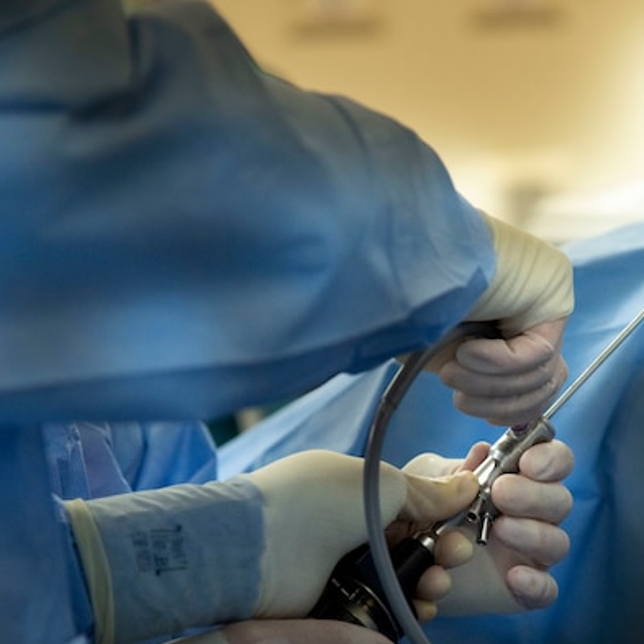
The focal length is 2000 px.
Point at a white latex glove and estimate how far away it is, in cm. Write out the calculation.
Location: (238, 543)
Edges: (87, 582), (474, 480)
Span in pixels = √((474 - 87)² + (582 - 480)²) = 400 px
Real span ≈ 24.0 cm
Depth = focal length · real span / span in pixels = 2000 · 24.0 / 400 = 120.0 cm
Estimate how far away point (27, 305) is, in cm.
99.6
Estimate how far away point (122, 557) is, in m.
1.17
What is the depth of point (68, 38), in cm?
98.1
